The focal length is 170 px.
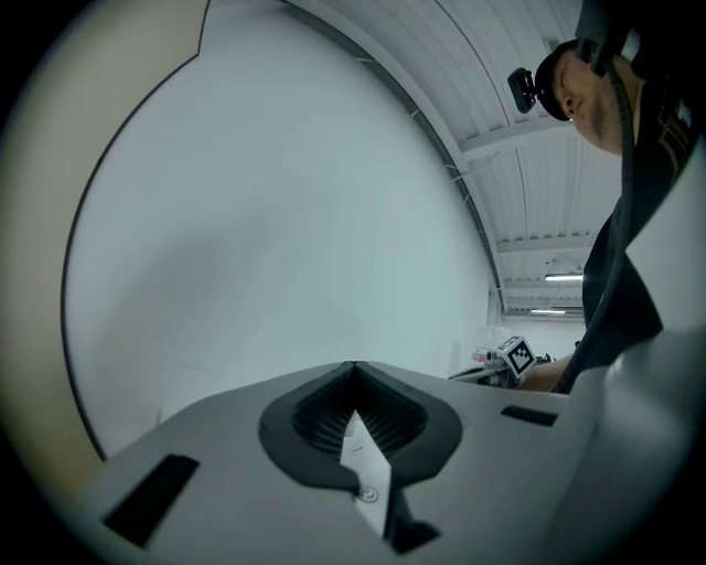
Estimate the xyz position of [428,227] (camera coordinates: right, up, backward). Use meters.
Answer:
(0.475, 0.347, -0.963)

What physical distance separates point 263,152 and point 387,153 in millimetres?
652

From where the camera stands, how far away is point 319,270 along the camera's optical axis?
0.487m

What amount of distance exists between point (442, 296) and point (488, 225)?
1.671 meters

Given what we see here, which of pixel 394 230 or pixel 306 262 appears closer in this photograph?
pixel 306 262

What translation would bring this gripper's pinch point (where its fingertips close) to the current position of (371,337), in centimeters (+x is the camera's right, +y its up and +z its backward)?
(6.2, -15.3, -50.4)

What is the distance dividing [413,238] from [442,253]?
42.2cm

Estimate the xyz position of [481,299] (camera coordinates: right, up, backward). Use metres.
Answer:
(1.862, -0.241, -2.055)

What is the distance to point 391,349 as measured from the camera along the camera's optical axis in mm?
687

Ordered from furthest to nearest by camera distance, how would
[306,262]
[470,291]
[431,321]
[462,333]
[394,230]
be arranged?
[470,291] → [462,333] → [431,321] → [394,230] → [306,262]

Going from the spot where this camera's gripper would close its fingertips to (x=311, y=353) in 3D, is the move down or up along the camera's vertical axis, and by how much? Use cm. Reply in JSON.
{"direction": "down", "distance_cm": 15.5}

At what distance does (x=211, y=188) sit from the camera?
0.294 meters

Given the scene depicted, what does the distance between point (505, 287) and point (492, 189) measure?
315.2 centimetres

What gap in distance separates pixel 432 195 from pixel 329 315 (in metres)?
1.127

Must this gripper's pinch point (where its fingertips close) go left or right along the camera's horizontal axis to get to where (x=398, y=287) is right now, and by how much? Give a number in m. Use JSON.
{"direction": "right", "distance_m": 0.199}

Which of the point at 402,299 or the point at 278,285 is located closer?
the point at 278,285

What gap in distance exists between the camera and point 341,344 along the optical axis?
52.8 cm

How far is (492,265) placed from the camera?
2802 mm

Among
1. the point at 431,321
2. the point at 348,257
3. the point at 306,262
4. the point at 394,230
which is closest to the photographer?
the point at 306,262

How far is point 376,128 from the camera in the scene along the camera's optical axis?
69.6 centimetres

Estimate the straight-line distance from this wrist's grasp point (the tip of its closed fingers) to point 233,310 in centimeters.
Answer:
36.6

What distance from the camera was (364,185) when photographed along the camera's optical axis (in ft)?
2.030

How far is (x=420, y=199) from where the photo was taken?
925 mm

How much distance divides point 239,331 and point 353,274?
1.254 feet

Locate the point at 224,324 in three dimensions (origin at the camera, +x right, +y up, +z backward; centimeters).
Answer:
(-29.5, -9.7, -32.2)

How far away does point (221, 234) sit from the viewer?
319 mm

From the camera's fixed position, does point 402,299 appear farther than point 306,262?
Yes
